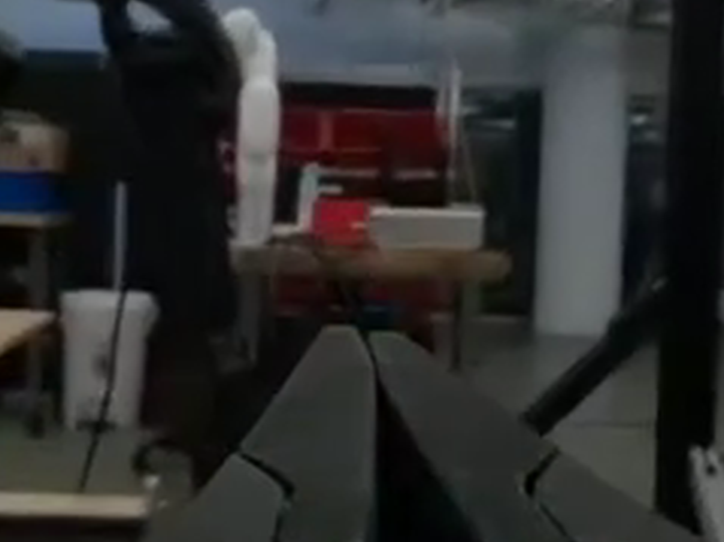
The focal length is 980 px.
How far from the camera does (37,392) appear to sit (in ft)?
13.188

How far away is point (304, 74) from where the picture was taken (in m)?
5.223

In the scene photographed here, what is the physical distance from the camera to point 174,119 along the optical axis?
2.325ft

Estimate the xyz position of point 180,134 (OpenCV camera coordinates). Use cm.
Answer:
(-13.5, -10.1, 71.1)

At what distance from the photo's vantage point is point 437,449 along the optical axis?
0.260 ft

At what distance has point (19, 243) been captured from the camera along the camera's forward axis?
456.1 centimetres

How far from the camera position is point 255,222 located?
285.8 cm

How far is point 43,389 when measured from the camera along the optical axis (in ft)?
13.401

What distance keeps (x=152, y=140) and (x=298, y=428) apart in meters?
0.659

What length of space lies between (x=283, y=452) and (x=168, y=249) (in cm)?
66.5

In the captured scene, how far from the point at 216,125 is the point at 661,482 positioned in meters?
0.461

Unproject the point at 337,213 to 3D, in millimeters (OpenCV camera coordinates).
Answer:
(-82, -178, 3001)

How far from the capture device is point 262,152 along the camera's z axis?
2.861 meters

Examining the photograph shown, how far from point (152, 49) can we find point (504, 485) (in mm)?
668

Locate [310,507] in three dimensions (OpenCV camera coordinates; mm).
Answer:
(-4, 16, 68)

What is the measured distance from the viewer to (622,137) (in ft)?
17.190
